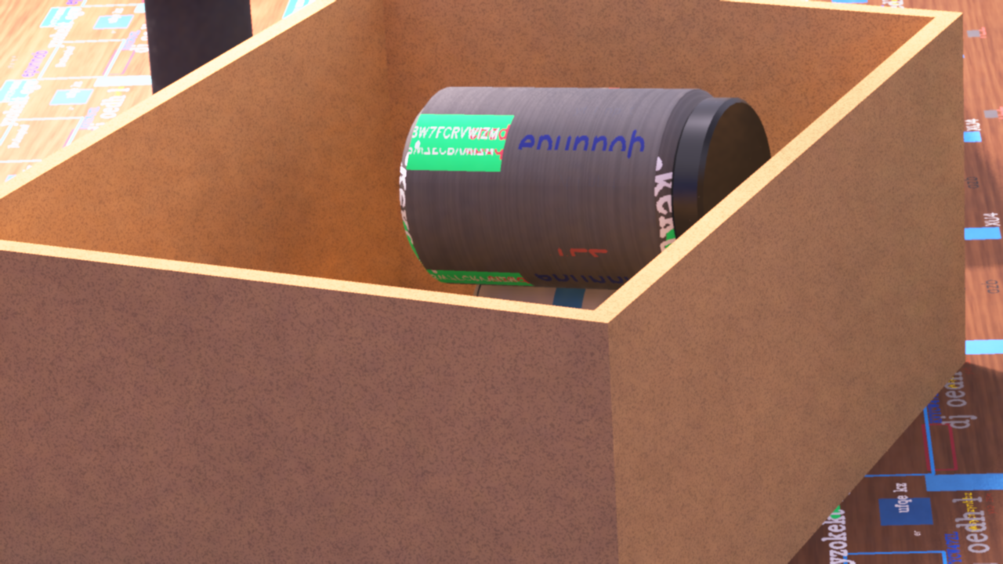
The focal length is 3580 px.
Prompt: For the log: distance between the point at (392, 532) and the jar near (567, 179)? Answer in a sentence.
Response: The actual distance between the point at (392, 532) and the jar near (567, 179) is close to 0.8 feet.

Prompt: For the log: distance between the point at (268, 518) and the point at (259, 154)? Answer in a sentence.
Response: The actual distance between the point at (268, 518) and the point at (259, 154) is close to 1.0 feet.

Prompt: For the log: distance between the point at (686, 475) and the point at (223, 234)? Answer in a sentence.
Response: The actual distance between the point at (686, 475) and the point at (223, 234) is close to 1.1 feet.

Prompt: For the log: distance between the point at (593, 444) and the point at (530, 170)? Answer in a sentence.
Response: The actual distance between the point at (593, 444) and the point at (530, 170) is close to 0.9 feet.

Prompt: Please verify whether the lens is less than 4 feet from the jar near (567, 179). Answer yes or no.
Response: no

